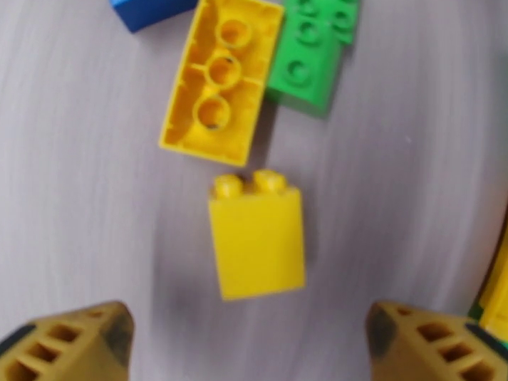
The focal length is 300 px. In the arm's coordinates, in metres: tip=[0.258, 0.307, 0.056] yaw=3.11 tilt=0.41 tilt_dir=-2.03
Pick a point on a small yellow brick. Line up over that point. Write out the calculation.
Small yellow brick: at (257, 241)
Going straight down, the gripper lands at: (252, 301)
Offset right in the picture ≈ 0.001 m
Offset up in the picture ≈ 0.024 m
Picture right, in the arm's axes = (cos(yaw), sin(yaw)) = (cos(3.11), sin(3.11)) = (-1.000, 0.032)
Picture up, in the arm's axes = (-sin(yaw), cos(yaw)) = (-0.032, -1.000)
Move = offset right × picture right + offset up × picture up = 0.001 × (-1.000, 0.032) + 0.024 × (-0.032, -1.000) = (-0.002, -0.024) m
New position = tip + move = (0.258, 0.307) + (-0.002, -0.024) = (0.256, 0.283) m
Distance to move = √((-0.002)² + (-0.024)²) = 0.024 m
Already lined up (within 0.02 m)? 0.024 ≥ 0.02, so no
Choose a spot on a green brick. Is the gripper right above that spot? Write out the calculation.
Green brick: at (320, 28)
Going straight down, the gripper lands at: (252, 301)
Offset right in the picture ≈ 0.025 m
Offset up in the picture ≈ 0.101 m
Picture right, in the arm's axes = (cos(yaw), sin(yaw)) = (cos(3.11), sin(3.11)) = (-1.000, 0.032)
Picture up, in the arm's axes = (-sin(yaw), cos(yaw)) = (-0.032, -1.000)
Move = offset right × picture right + offset up × picture up = 0.025 × (-1.000, 0.032) + 0.101 × (-0.032, -1.000) = (-0.028, -0.100) m
New position = tip + move = (0.258, 0.307) + (-0.028, -0.100) = (0.230, 0.207) m
Distance to move = √((-0.028)² + (-0.100)²) = 0.104 m
Lined up (within 0.02 m)? 0.104 ≥ 0.02, so no
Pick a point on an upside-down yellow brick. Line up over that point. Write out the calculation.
Upside-down yellow brick: at (221, 77)
Going straight down, the gripper lands at: (252, 301)
Offset right in the picture ≈ -0.009 m
Offset up in the picture ≈ 0.084 m
Picture right, in the arm's axes = (cos(yaw), sin(yaw)) = (cos(3.11), sin(3.11)) = (-1.000, 0.032)
Picture up, in the arm's axes = (-sin(yaw), cos(yaw)) = (-0.032, -1.000)
Move = offset right × picture right + offset up × picture up = -0.009 × (-1.000, 0.032) + 0.084 × (-0.032, -1.000) = (0.006, -0.084) m
New position = tip + move = (0.258, 0.307) + (0.006, -0.084) = (0.264, 0.223) m
Distance to move = √(0.006² + (-0.084)²) = 0.084 m
Already lined up (within 0.02 m)? 0.084 ≥ 0.02, so no
